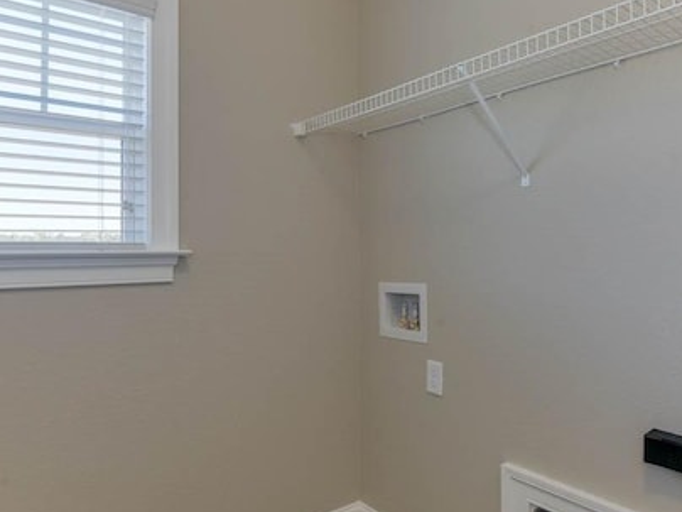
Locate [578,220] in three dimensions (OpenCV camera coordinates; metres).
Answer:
(0.70, -0.11, 1.54)

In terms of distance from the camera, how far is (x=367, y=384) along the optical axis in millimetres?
2334

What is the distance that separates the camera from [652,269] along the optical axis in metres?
1.39

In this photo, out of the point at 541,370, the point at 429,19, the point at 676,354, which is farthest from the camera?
the point at 429,19

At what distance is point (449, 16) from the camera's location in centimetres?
191

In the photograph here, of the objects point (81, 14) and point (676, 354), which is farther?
point (81, 14)

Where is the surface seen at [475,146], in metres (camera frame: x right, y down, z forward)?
(0.47, -0.39, 1.82)

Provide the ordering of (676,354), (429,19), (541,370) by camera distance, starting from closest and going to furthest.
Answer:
(676,354)
(541,370)
(429,19)

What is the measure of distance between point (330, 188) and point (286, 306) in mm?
553

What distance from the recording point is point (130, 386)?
1748 mm

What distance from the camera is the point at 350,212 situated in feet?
7.63

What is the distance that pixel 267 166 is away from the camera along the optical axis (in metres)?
2.06

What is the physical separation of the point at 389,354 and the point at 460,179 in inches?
31.5

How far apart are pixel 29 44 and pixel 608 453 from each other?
2124mm

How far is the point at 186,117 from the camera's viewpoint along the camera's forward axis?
73.0 inches

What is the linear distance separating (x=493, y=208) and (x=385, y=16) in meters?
1.02

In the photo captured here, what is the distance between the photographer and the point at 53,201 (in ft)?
5.32

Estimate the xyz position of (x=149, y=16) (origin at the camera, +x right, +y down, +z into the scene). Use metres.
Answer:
(-0.68, -0.85, 1.77)

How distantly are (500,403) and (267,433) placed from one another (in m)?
0.92

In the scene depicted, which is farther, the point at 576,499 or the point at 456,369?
the point at 456,369

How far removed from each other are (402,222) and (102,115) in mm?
1196

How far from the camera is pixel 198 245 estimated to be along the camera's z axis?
189 centimetres
